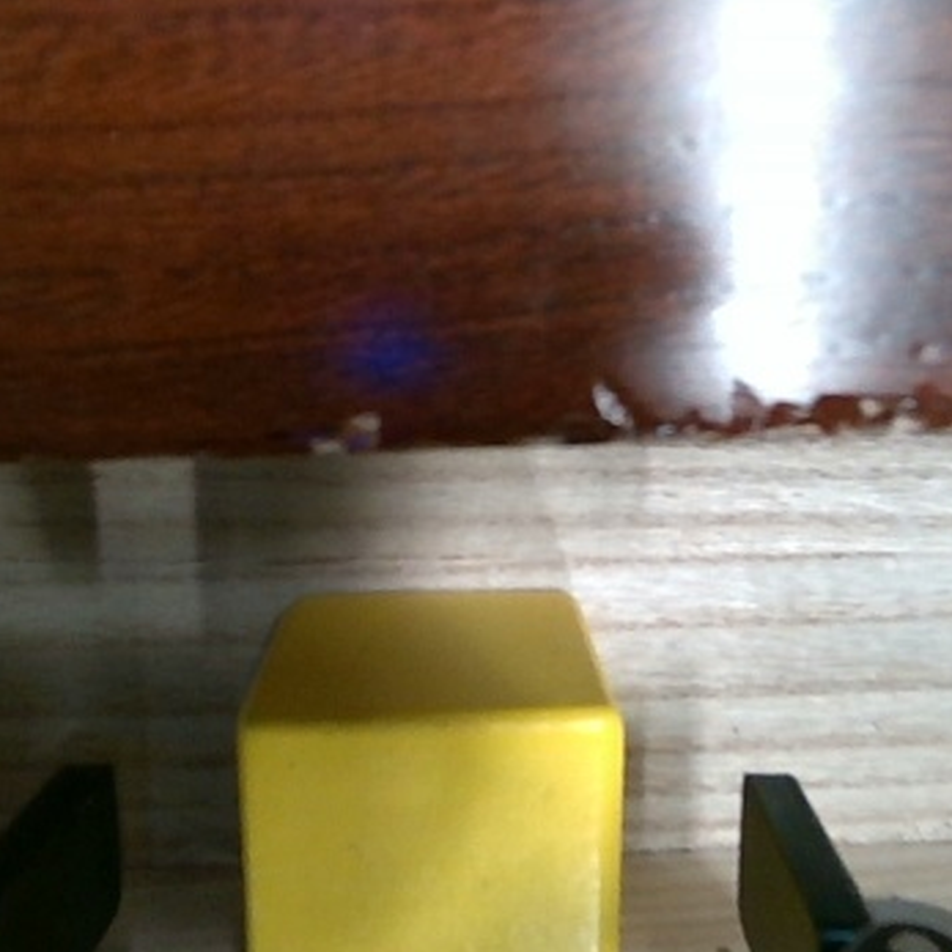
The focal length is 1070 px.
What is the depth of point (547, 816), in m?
0.14
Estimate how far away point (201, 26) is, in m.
0.09
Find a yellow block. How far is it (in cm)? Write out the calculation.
Pixel: (432, 736)
Edge pixels: (242, 825), (621, 825)
Size in pixels = 621 − 242 = 379 px
Real size ≈ 4.9 cm
Depth = focal length × real size ÷ size in pixels = 1070 × 4.9 ÷ 379 = 13.8 cm
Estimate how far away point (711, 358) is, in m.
0.09
